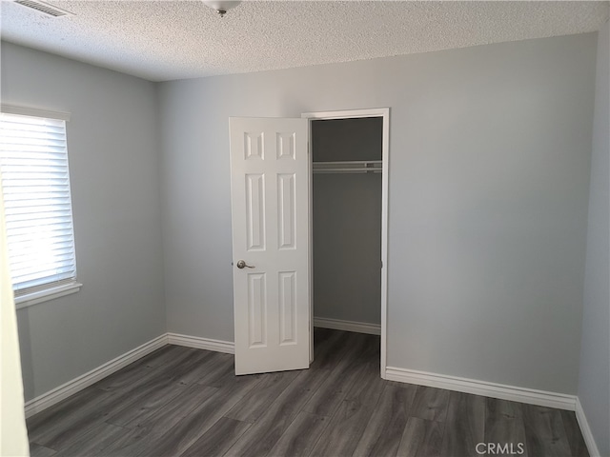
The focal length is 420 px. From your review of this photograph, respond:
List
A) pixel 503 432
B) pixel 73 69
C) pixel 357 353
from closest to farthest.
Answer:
pixel 503 432
pixel 73 69
pixel 357 353

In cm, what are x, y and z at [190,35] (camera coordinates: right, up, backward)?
(-74, 124, -269)

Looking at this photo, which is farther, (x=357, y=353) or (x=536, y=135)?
(x=357, y=353)

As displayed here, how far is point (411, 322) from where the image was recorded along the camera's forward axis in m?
3.37

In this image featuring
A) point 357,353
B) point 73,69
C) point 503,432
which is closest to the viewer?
point 503,432

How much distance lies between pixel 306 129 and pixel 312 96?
0.96ft

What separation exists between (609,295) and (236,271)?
8.40ft

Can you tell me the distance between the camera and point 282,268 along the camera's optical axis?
3568 mm

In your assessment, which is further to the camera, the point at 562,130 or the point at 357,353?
the point at 357,353

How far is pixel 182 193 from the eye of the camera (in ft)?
13.3

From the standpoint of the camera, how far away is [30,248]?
2.96m

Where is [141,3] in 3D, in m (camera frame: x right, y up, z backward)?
(-0.85, 1.18, -2.18)

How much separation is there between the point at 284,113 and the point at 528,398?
294cm

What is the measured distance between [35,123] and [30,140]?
13cm

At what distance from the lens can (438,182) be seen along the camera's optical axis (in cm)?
317

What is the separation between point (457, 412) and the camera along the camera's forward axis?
2.94 m

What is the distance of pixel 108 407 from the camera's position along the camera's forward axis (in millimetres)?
3082

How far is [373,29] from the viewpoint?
8.50 feet

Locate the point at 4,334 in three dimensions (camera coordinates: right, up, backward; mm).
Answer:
(-576, -204, -801)

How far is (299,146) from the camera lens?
3.47 metres

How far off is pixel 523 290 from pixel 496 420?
914 millimetres

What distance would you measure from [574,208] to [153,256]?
356 cm
